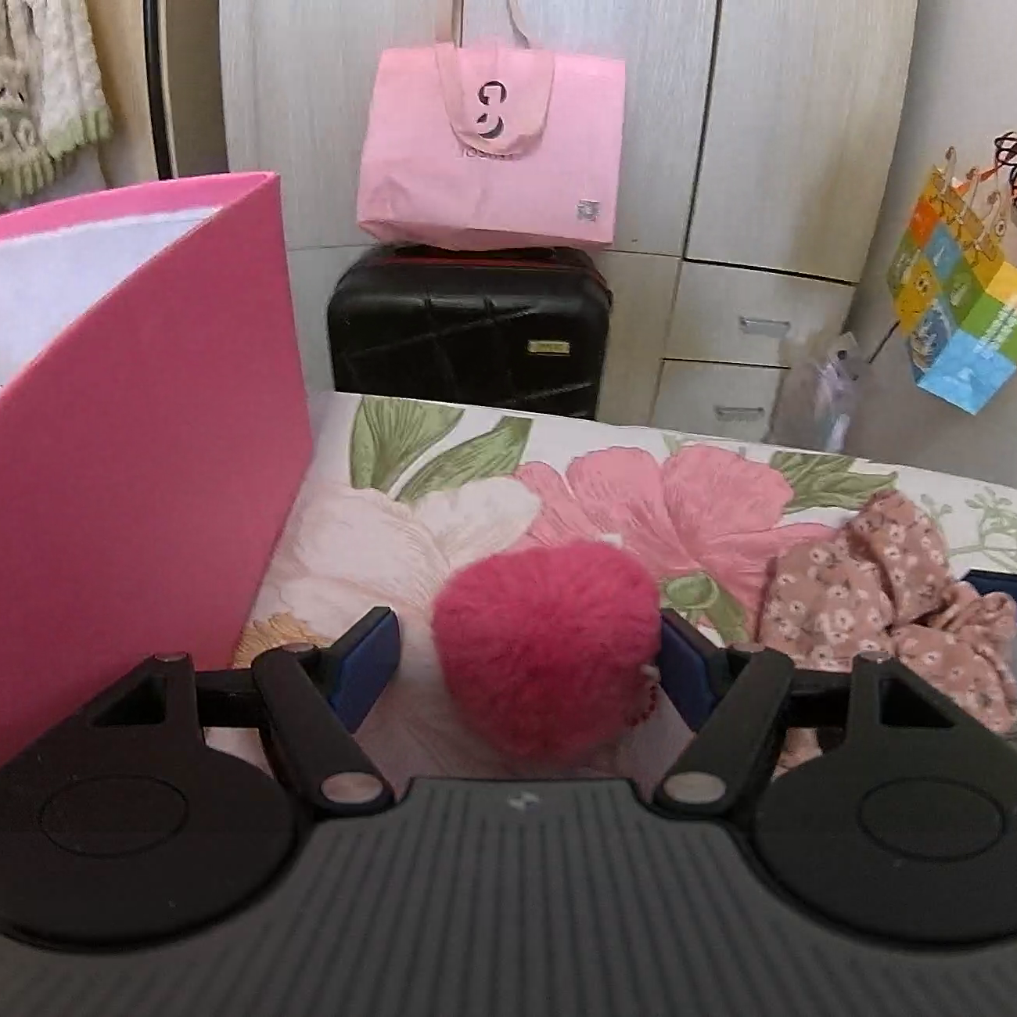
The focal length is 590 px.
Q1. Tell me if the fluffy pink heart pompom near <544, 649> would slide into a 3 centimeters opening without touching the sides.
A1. nope

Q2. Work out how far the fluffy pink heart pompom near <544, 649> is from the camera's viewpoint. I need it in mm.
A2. 128 millimeters

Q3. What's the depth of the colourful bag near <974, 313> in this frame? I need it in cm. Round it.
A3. 46 centimeters

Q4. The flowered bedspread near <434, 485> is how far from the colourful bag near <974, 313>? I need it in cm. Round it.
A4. 60 centimeters

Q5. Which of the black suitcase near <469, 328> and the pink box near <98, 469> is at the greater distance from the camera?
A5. the black suitcase

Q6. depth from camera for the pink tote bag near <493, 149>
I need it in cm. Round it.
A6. 62 centimeters

